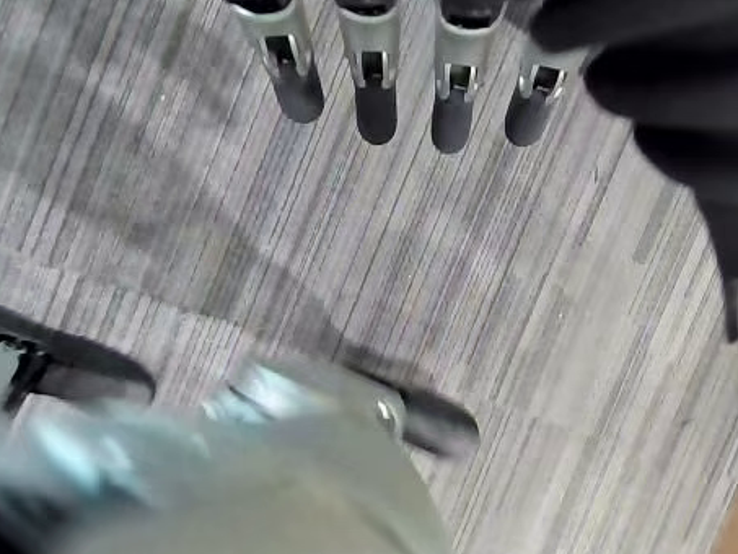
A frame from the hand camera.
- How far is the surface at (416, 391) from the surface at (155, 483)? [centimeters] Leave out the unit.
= 51.5
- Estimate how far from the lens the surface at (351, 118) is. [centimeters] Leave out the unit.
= 61.2
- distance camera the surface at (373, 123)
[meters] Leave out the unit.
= 0.182
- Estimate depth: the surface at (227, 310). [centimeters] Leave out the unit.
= 59.4
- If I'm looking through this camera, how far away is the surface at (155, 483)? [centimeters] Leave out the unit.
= 17.7
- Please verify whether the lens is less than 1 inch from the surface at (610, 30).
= nope
